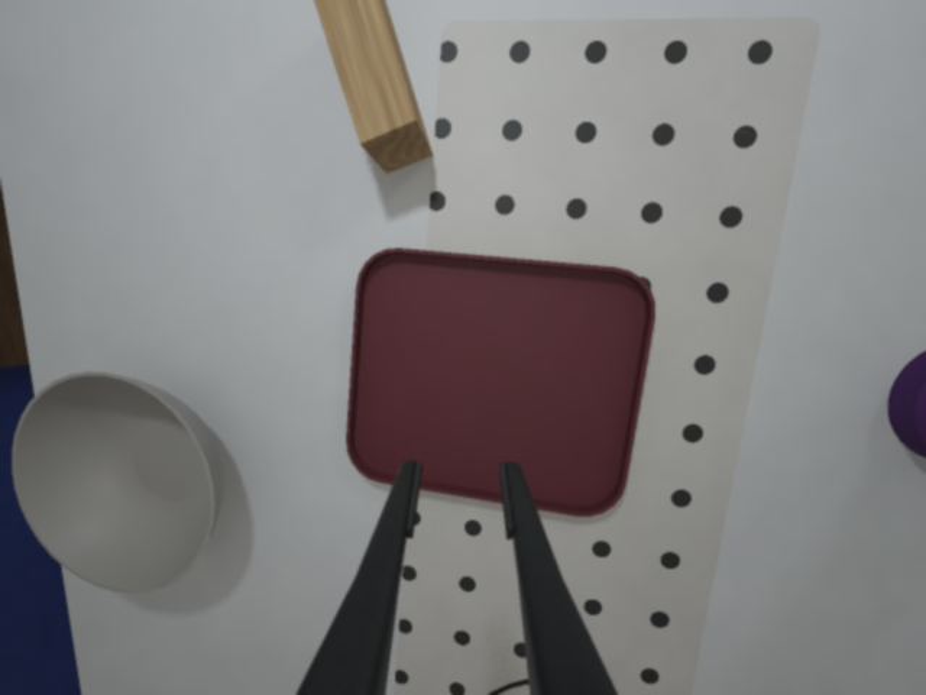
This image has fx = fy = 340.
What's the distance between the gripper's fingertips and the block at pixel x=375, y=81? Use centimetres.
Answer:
23.8 cm
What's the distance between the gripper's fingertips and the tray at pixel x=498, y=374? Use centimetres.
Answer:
16.3 cm
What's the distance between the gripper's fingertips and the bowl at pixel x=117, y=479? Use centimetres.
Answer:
40.2 cm
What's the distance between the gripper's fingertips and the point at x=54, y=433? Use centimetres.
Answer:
40.2 cm
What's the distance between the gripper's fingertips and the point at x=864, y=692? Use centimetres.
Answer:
42.2 cm
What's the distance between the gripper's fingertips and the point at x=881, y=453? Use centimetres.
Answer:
33.6 cm
